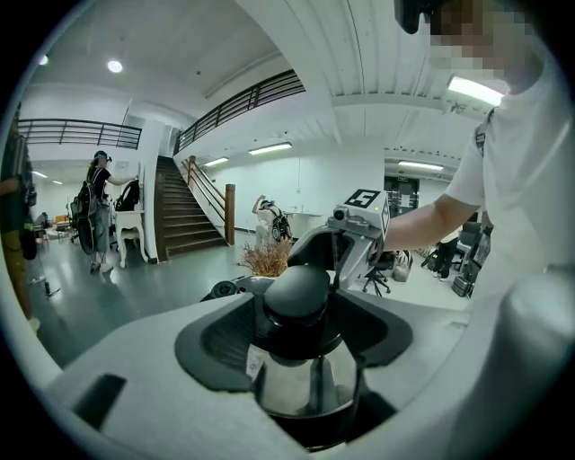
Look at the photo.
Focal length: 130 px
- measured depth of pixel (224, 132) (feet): 9
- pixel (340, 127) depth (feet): 8
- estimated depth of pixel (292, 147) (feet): 11
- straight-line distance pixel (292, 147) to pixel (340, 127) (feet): 4
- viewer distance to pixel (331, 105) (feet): 5
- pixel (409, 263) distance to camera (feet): 7
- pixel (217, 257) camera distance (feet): 7
